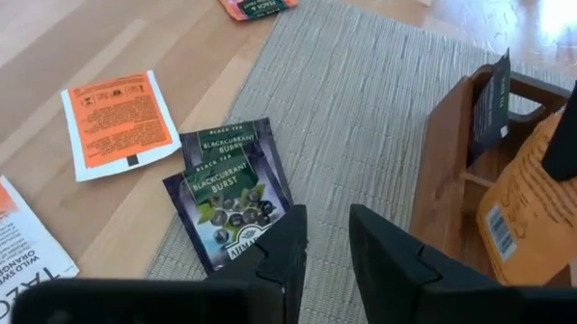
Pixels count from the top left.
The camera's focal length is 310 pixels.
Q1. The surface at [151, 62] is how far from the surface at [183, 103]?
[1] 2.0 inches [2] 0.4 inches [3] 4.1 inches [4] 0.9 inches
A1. [1] 2.0 inches

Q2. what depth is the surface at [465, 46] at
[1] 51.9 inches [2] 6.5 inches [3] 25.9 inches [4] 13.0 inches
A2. [4] 13.0 inches

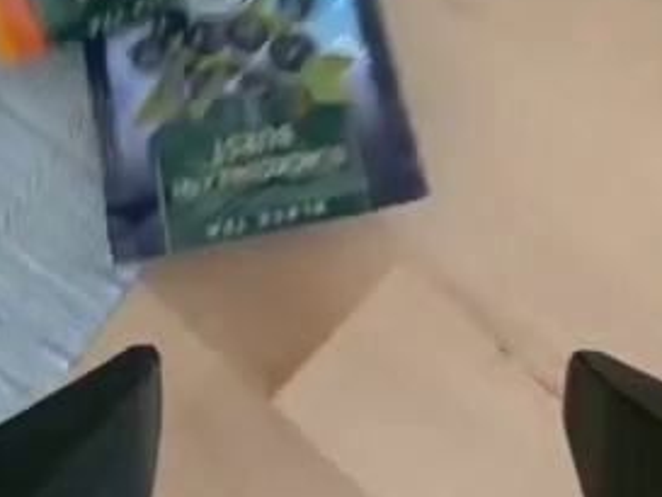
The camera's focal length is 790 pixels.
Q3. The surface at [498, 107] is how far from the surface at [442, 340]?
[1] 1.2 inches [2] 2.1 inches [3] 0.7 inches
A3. [2] 2.1 inches

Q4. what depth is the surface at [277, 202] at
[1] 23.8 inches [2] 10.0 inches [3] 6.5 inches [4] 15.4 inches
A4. [3] 6.5 inches

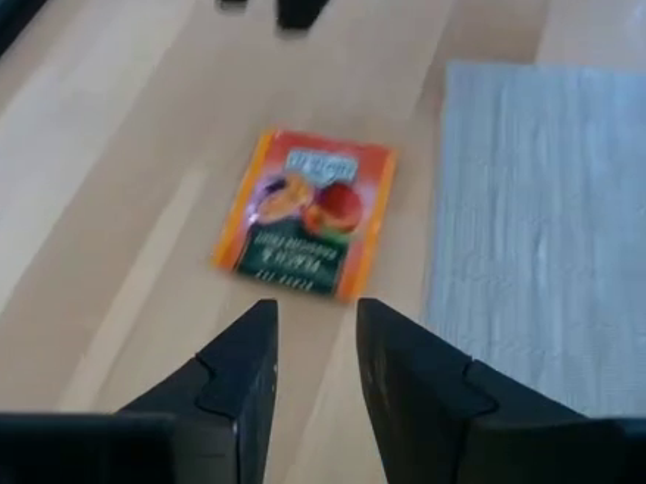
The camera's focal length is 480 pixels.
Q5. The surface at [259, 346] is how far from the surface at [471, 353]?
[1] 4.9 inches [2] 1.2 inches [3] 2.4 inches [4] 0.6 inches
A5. [1] 4.9 inches

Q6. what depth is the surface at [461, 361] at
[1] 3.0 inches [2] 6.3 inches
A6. [1] 3.0 inches

